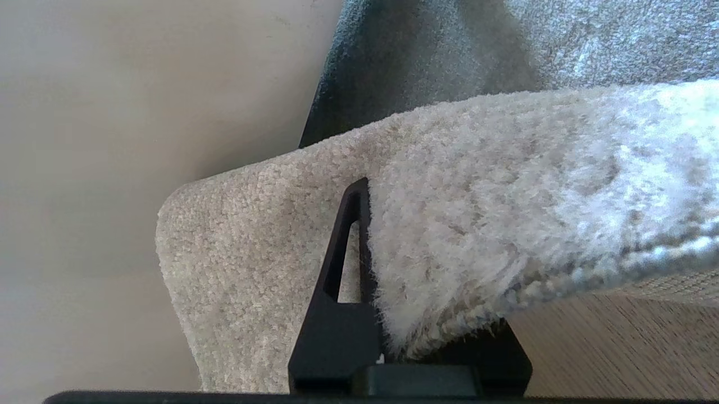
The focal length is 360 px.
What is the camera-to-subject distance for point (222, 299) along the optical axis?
0.183 m

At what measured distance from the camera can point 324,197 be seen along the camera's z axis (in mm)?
159

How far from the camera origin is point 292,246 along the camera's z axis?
0.167 meters

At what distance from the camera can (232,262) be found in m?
0.184

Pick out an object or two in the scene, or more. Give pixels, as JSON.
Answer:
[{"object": "floor", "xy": [618, 348]}]

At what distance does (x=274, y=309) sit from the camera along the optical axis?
163 mm

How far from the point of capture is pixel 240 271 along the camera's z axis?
180 millimetres

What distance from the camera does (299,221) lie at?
0.166 m

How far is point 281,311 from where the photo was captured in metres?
0.160
